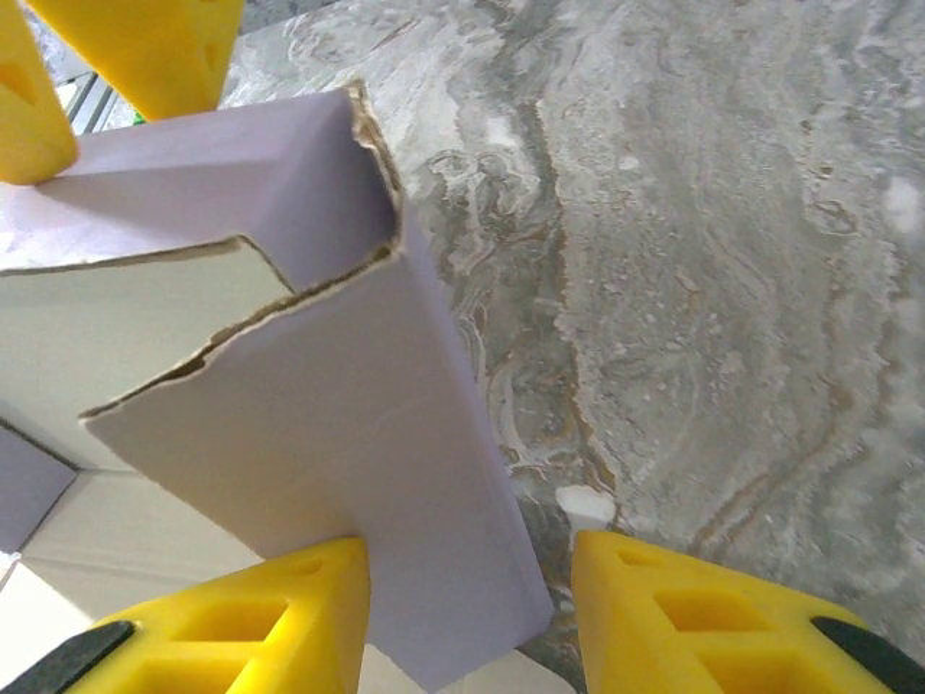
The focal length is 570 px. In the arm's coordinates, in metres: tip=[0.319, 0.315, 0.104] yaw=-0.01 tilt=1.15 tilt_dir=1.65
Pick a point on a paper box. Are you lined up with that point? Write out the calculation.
Paper box: pixel (320, 418)
Spot straight below the gripper: (524, 650)
Offset right in the picture ≈ -0.012 m
Offset up in the picture ≈ 0.007 m
Picture right, in the arm's axes = (cos(yaw), sin(yaw)) = (cos(-0.01), sin(-0.01)) = (1.000, -0.010)
Picture up, in the arm's axes = (-sin(yaw), cos(yaw)) = (0.010, 1.000)
Move = offset right × picture right + offset up × picture up = -0.012 × (1.000, -0.010) + 0.007 × (0.010, 1.000) = (-0.012, 0.007) m
New position = tip + move = (0.319, 0.315) + (-0.012, 0.007) = (0.307, 0.322) m
Length of the move = √((-0.012)² + 0.007²) = 0.014 m
Lined up (within 0.02 m)? 0.014 < 0.02, so yes
